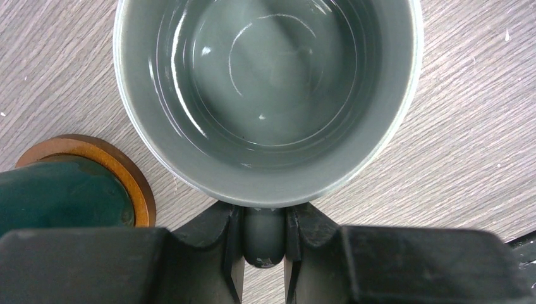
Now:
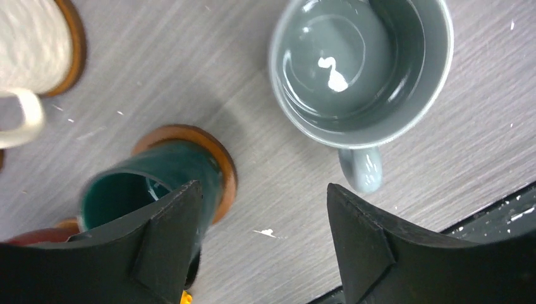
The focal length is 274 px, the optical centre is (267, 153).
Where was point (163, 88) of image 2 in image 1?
[57, 87]
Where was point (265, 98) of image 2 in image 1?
hidden
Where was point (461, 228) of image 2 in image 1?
hidden
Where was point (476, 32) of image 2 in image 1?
[460, 43]
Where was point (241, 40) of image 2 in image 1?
hidden
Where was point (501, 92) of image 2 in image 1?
[488, 123]
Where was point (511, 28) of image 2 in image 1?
[505, 42]
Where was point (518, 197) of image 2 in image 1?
hidden
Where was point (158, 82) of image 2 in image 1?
[51, 78]
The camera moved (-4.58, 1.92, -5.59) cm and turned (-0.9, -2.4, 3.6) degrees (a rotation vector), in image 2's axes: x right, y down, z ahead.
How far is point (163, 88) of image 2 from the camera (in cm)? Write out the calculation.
In image 1: (57, 87)
Lens distortion: small
Corrected for the turn = (57, 87) rotated by (0.9, 2.4, -3.6) degrees = (70, 97)
Parallax in x = 70 - 163 = -93 px
Pixels from centre = 70 - 267 = -197 px
Depth = (focal length × move right - pixels from centre × move ahead) / parallax = (274 × (-4.58) - (-197) × (-5.59)) / (-93) = (-1254.92 - 1101.23) / (-93) = -2356.15 / (-93) = 25.3 cm
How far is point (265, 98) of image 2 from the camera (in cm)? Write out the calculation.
In image 1: hidden, so can't triangulate
Depth by eye ≈ 24.2 cm
